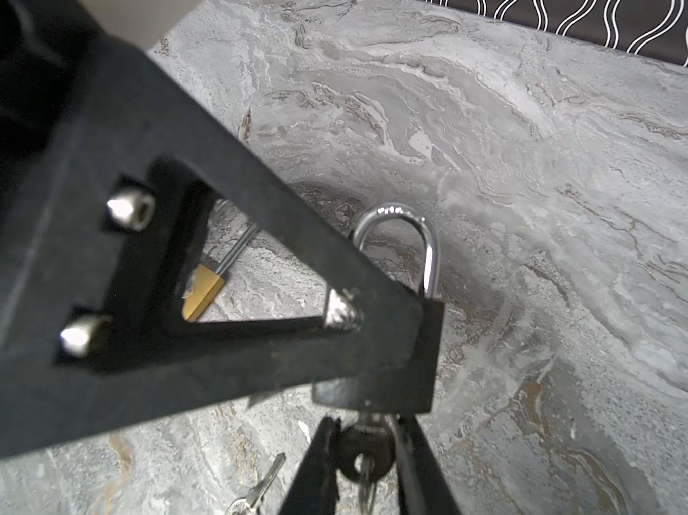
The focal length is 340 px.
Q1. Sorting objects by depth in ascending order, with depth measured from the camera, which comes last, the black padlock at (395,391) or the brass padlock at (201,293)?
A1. The brass padlock

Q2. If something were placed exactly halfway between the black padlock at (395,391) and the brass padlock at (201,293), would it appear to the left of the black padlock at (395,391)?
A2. Yes

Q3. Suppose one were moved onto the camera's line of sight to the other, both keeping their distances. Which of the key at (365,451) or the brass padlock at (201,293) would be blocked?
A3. The brass padlock

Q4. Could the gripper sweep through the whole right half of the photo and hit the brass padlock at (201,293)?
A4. No

